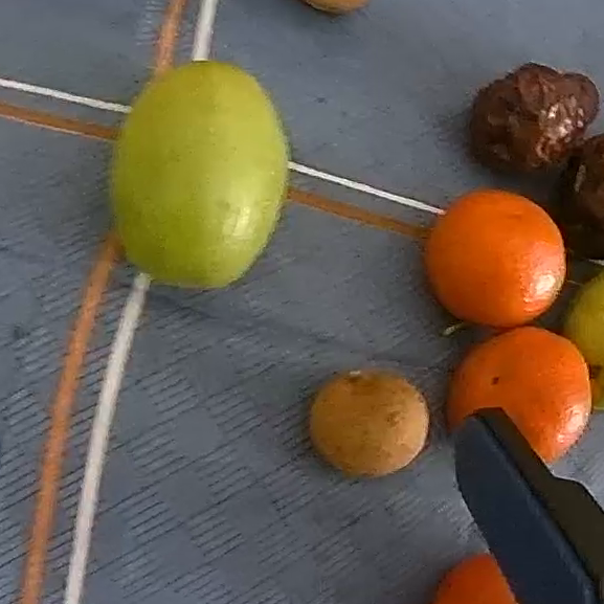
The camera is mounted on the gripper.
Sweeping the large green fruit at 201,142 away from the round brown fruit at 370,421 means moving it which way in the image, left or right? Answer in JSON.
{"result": "left"}
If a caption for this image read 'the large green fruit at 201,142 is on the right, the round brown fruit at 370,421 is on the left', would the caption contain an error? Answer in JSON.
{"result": "yes"}
